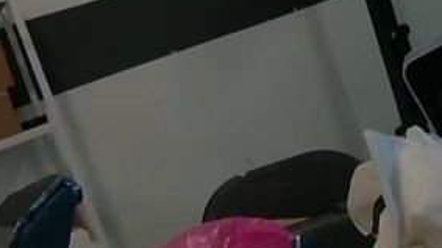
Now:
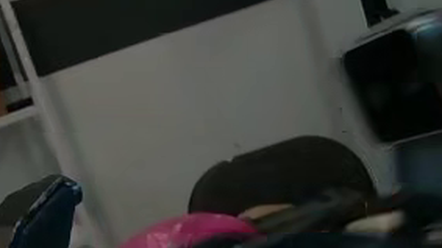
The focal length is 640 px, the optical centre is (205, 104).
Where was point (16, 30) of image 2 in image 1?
[31, 49]
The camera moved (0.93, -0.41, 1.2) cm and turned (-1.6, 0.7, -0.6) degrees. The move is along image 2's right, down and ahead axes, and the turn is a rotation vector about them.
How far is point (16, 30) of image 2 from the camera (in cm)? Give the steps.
Same point in image 1: (31, 49)
Lens distortion: small
Corrected for the turn = (31, 49) rotated by (1.6, -0.7, 0.6) degrees = (23, 29)
Disparity in x = 23 - 16 = 7 px, too small to triangulate
Depth by eye ≈ 134.8 cm
